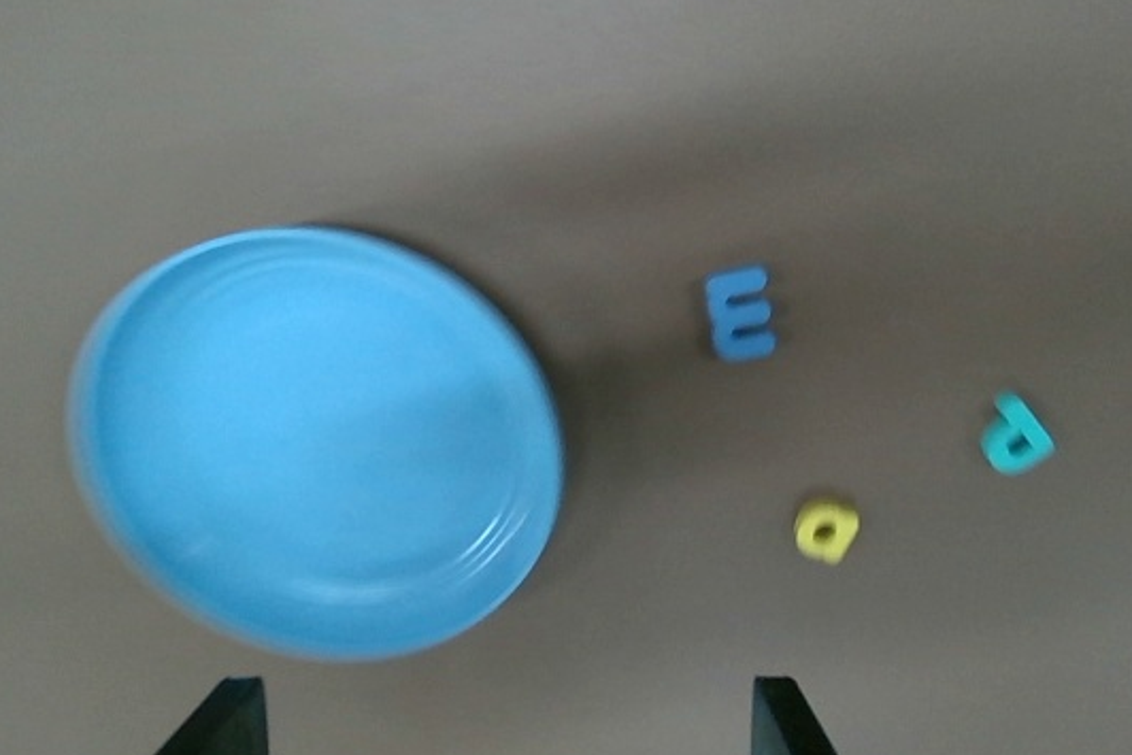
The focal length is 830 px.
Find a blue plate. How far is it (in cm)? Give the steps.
Position in the image: (318, 437)
Edges: (73, 443), (560, 443)
Span in the image = 560 - 73 = 487 px
Real span ~ 19.9 cm
Depth = focal length * real span / span in the image = 830 * 19.9 / 487 = 33.9 cm
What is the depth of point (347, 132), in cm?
31.3
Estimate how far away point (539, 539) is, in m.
0.349
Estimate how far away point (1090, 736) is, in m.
0.421
